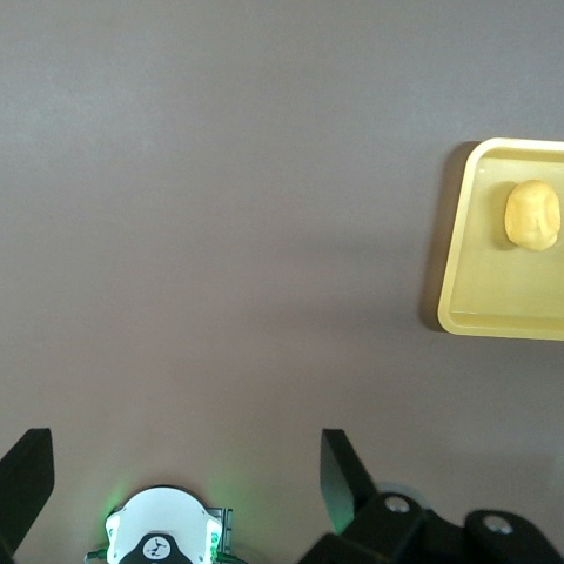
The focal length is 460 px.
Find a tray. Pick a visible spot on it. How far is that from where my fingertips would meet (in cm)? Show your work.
Where the fingertips would meet: pixel (187, 459), depth ≈ 16.4 cm
Tray: pixel (503, 288), depth ≈ 63.0 cm
Ahead = object depth − fingertip depth = 63.0 − 16.4 = 46.6 cm
Right of the fingertips ≈ 41.1 cm
Down from the fingertips ≈ -6.0 cm
Total distance = √(ahead² + right² + down²) = √(46.6² + 41.1² + (-6.0)²) = 62.4 cm
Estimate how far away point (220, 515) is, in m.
0.728
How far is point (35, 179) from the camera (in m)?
0.603
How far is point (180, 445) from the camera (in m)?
0.699
